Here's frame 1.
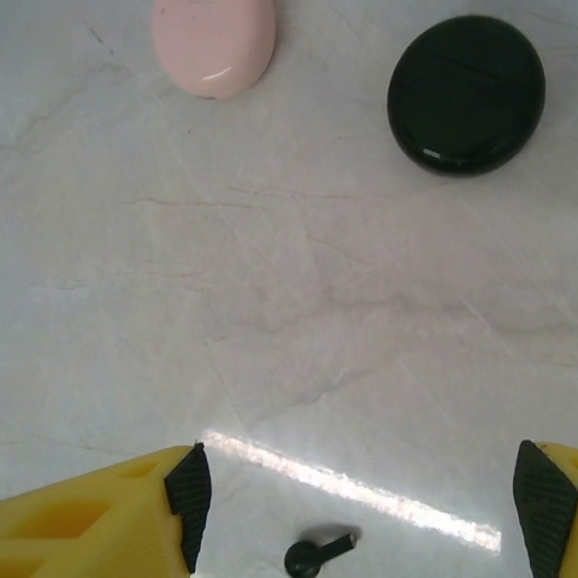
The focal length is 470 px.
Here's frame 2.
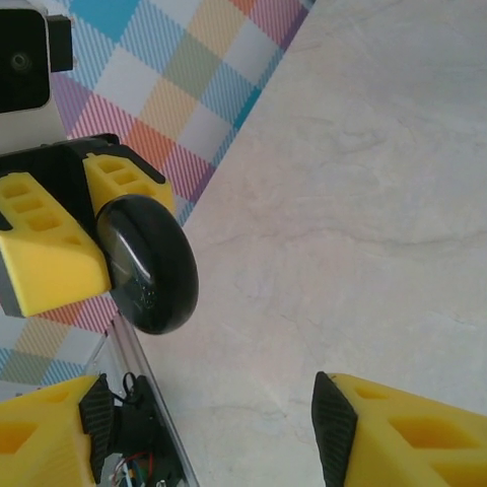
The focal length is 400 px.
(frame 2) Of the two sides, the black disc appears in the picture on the left.
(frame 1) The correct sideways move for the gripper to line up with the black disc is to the right.
